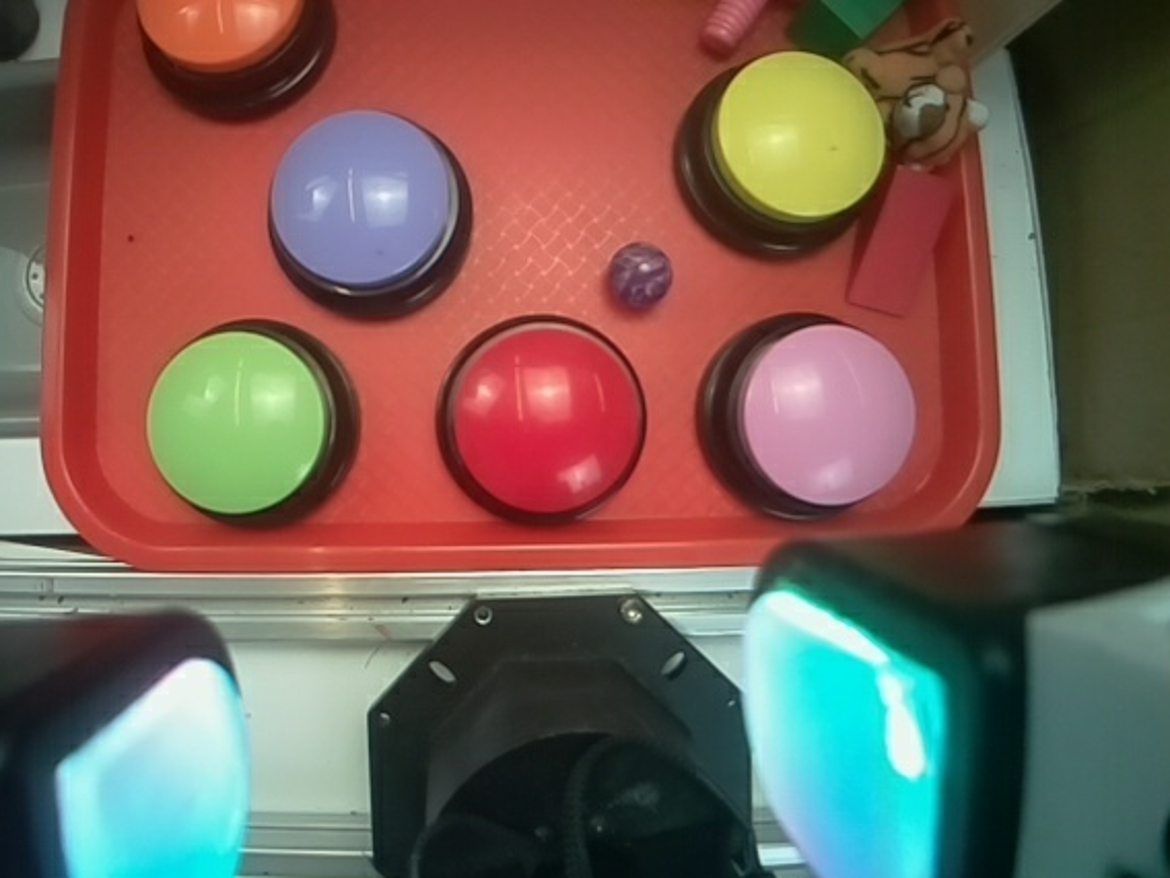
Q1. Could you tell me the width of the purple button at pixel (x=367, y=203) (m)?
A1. 0.074 m

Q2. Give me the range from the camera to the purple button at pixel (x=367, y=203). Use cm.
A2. 26.1 cm

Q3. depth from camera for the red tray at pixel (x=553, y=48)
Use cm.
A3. 30.1 cm

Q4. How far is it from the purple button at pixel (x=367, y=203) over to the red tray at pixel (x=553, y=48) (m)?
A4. 0.119 m

